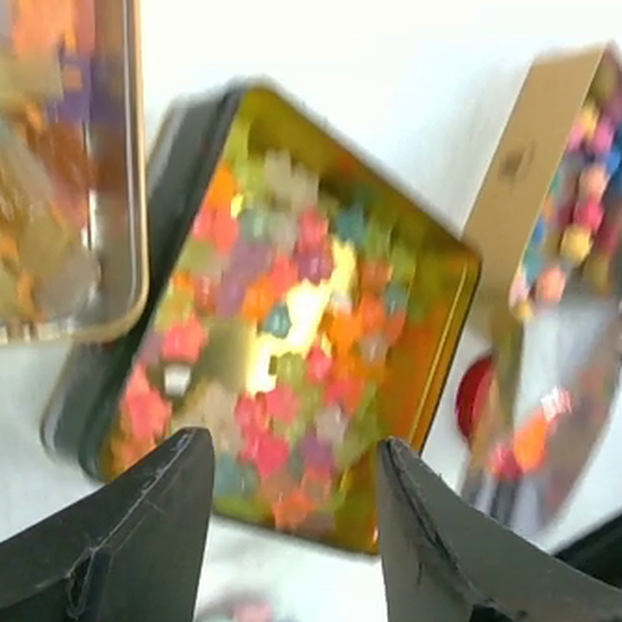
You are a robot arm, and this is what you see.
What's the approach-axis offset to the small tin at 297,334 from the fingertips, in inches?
About 6.5 in

